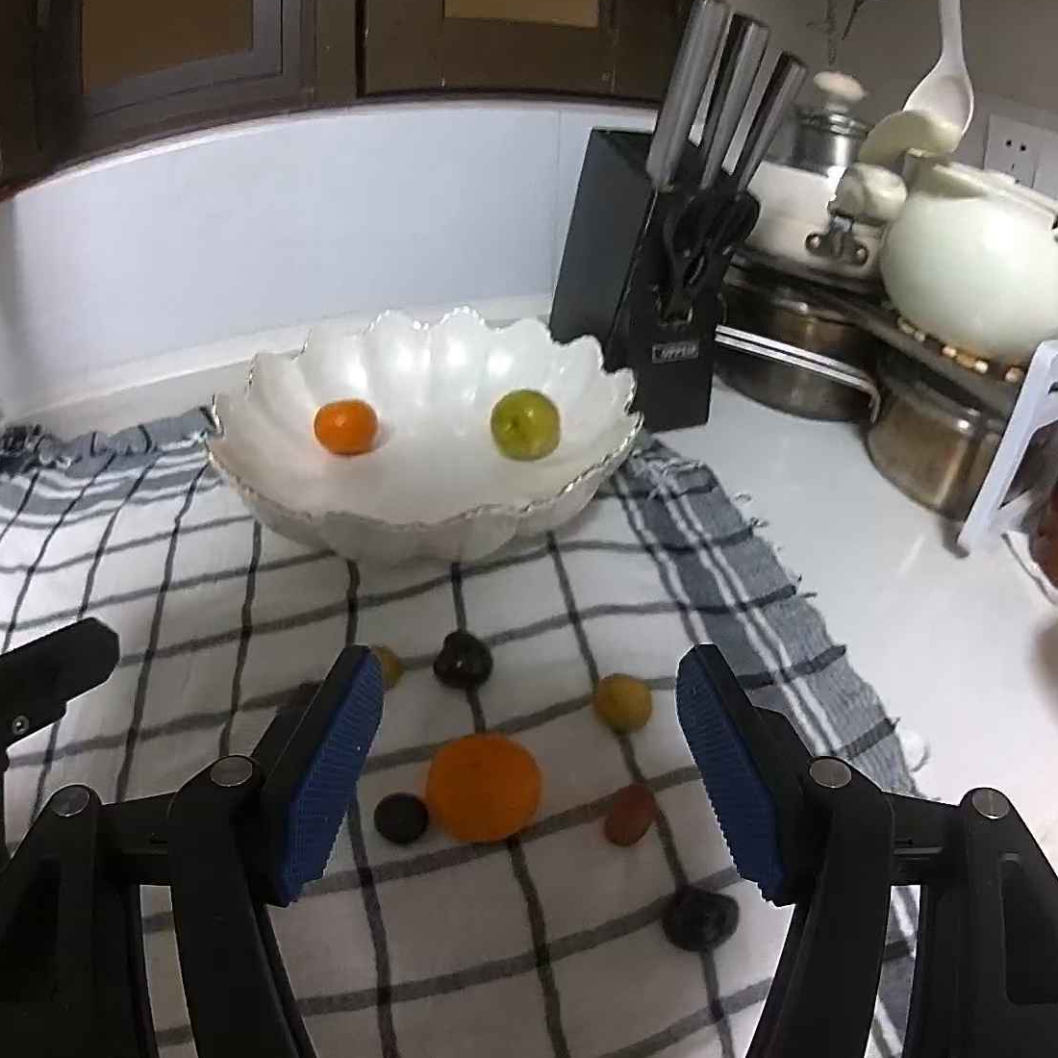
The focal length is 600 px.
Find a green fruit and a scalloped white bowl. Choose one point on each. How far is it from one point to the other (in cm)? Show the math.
Green fruit: pixel (524, 425), depth ~ 39.7 cm
Scalloped white bowl: pixel (425, 449), depth ~ 43.2 cm
Offset in the image plane ~ 7.4 cm
Depth offset = 43.2 - 39.7 = 3.5 cm
Distance = sqrt(offset in the image plane**2 + depth offset**2) = sqrt(7.4**2 + 3.5**2) = 8.2 cm
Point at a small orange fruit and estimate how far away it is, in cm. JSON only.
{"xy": [345, 427], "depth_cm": 39.9}
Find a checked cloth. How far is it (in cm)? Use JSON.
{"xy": [156, 565], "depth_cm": 32.9}
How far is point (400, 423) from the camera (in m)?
0.456
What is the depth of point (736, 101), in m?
0.293
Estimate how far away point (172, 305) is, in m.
0.440
